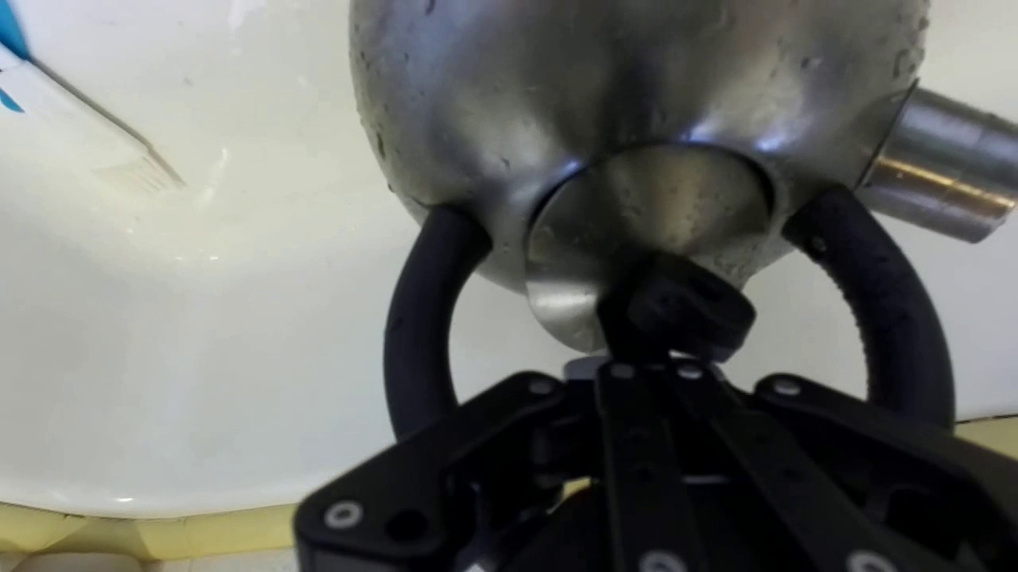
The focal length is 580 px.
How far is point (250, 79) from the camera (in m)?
0.273
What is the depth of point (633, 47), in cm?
11.6
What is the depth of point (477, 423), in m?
0.107
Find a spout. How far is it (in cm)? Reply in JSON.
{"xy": [947, 166], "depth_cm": 14.1}
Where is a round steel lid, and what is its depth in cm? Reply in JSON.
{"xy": [660, 199], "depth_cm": 13.2}
